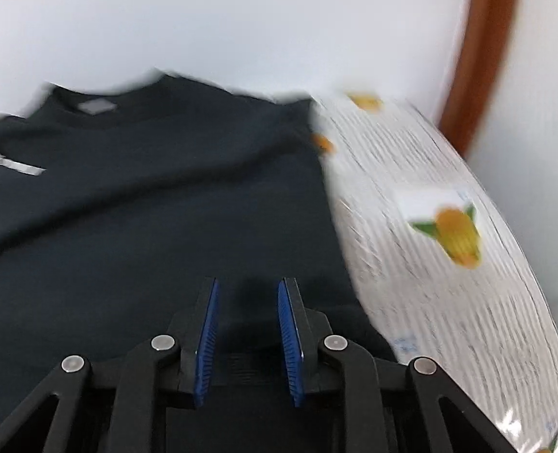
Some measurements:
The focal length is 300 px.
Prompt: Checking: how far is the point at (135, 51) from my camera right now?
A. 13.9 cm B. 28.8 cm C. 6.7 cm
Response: B.

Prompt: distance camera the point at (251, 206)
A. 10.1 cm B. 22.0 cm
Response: B.

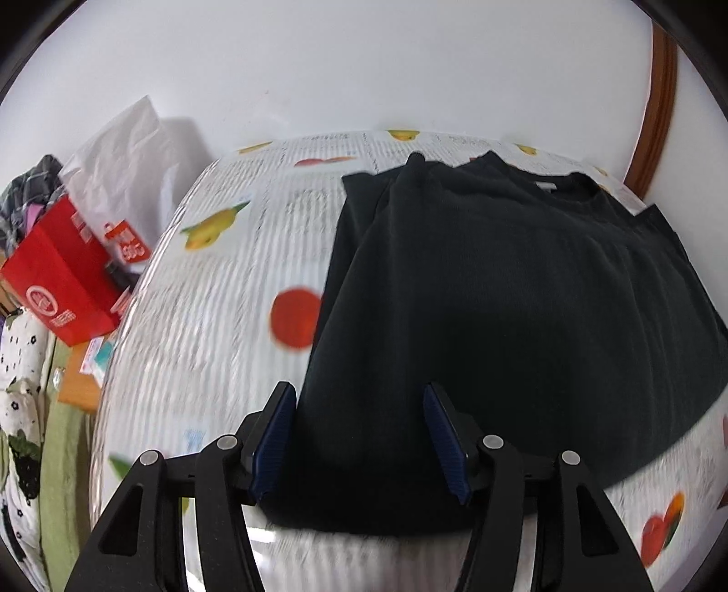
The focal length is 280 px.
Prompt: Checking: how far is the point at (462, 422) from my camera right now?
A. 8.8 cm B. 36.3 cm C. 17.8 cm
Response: A.

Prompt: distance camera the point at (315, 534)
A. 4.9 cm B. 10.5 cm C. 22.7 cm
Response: B.

